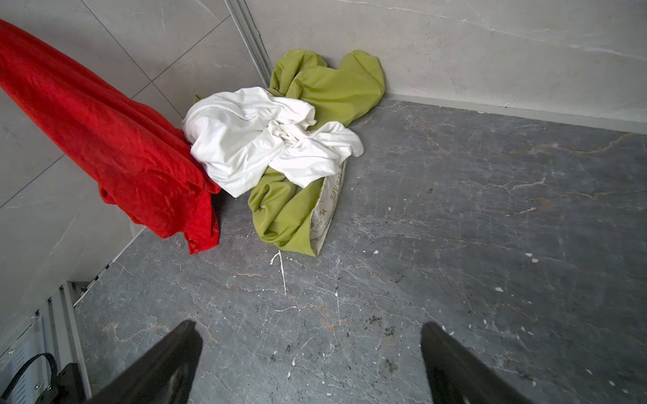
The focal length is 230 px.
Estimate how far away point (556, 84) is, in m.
0.332
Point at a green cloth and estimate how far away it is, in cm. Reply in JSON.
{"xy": [342, 91], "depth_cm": 45.4}
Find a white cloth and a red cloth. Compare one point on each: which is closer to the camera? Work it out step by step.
White cloth: pixel (243, 128), depth ~ 40.7 cm
Red cloth: pixel (126, 146), depth ~ 32.6 cm
Depths: 32.6 < 40.7
Closer to the camera: red cloth
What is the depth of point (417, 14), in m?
0.374
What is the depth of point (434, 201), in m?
0.330
